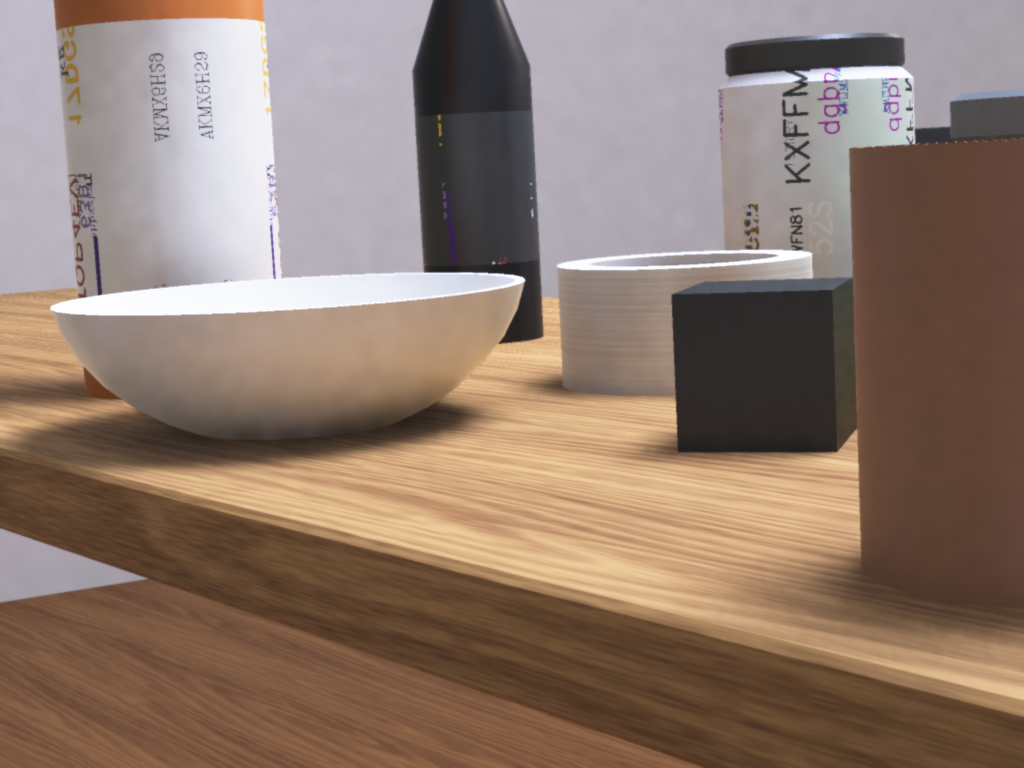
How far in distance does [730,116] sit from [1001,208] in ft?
1.625

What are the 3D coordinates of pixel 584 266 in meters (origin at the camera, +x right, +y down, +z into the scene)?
(0.029, -0.046, 0.719)

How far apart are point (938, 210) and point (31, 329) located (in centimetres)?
89.8

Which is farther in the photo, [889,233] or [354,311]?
[354,311]

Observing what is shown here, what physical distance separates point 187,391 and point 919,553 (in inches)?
11.82

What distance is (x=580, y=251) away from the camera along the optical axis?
169.43 inches

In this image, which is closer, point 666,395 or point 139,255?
point 666,395

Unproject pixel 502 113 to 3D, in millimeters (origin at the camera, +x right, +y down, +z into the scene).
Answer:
(-5, -134, 904)

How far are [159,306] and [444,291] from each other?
111mm

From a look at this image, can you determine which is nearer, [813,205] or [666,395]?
[666,395]

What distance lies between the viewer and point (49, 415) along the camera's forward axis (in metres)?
0.726

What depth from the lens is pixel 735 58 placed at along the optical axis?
0.830 m

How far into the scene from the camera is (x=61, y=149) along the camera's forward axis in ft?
12.118

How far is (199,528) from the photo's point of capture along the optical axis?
0.522 m

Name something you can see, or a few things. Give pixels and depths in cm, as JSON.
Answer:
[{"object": "bowl", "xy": [291, 349], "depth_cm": 58.2}]

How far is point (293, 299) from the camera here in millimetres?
737

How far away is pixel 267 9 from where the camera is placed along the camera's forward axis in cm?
388.1

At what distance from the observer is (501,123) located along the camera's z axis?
90.4cm
